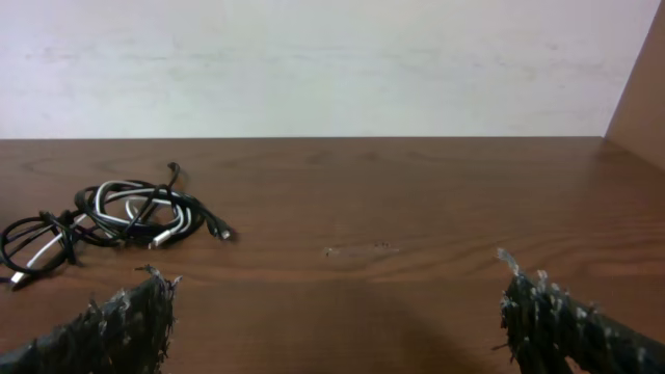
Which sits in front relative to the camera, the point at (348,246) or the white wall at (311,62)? The point at (348,246)
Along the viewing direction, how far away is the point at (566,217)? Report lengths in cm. About 41.9 cm
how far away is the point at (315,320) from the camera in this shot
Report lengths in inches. About 11.3 in
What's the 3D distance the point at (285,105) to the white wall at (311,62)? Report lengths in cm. About 8.6 cm
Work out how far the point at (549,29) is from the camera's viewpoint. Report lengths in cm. About 54.5 cm
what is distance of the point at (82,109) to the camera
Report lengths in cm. About 58.2 cm
